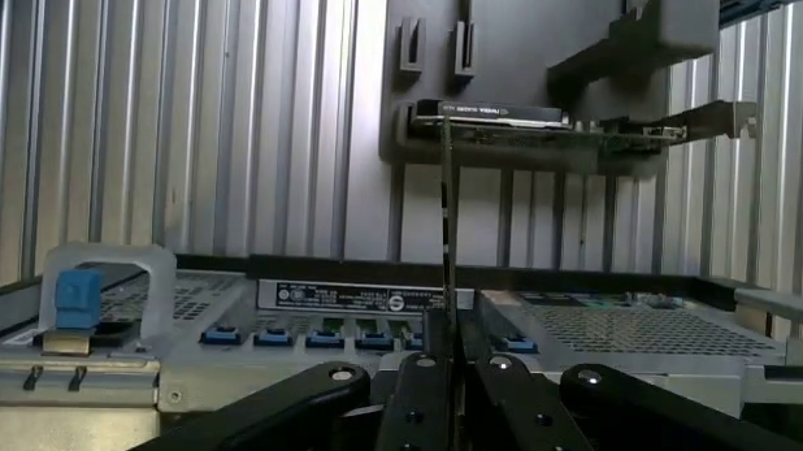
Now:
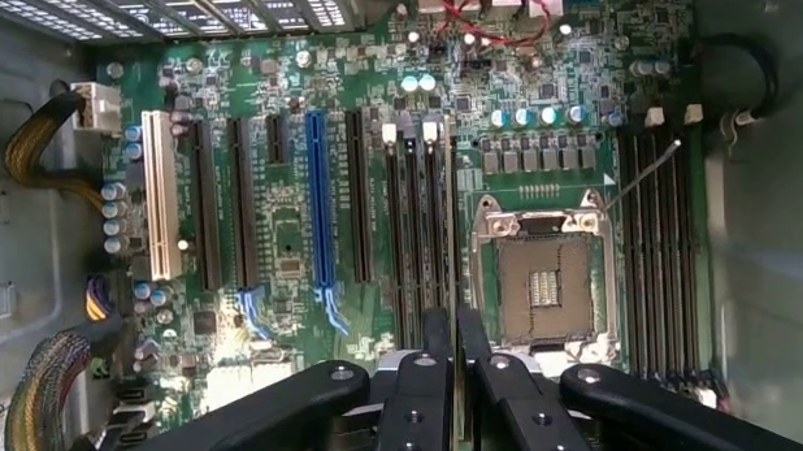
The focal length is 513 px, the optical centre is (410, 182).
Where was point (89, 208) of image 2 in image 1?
hidden
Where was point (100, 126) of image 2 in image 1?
hidden
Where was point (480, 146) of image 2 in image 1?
hidden
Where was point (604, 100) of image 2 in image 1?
hidden
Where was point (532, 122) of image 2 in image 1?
hidden
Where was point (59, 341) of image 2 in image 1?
out of view
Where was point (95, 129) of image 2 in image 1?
hidden
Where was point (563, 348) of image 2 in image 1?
out of view
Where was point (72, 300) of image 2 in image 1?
out of view
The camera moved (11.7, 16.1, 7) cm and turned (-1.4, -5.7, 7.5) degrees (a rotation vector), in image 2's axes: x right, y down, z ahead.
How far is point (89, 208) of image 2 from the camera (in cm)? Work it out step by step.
In image 1: hidden, so can't triangulate
Depth by eye ≈ 26.9 cm
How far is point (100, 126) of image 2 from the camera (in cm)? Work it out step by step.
In image 1: hidden, so can't triangulate
Depth by eye ≈ 25.4 cm
